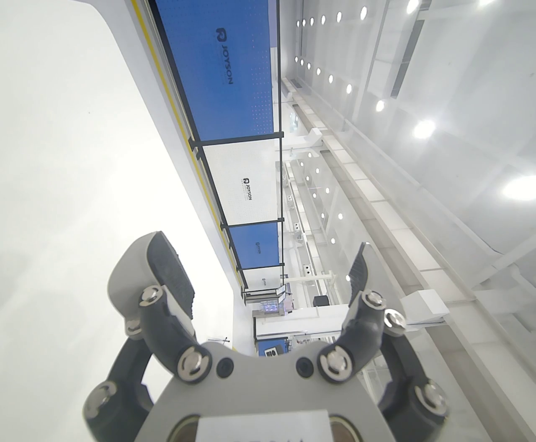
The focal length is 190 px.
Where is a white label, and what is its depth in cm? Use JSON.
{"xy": [298, 425], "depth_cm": 4.6}
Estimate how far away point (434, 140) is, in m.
2.642
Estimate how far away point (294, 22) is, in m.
5.206
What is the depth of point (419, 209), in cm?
308.5
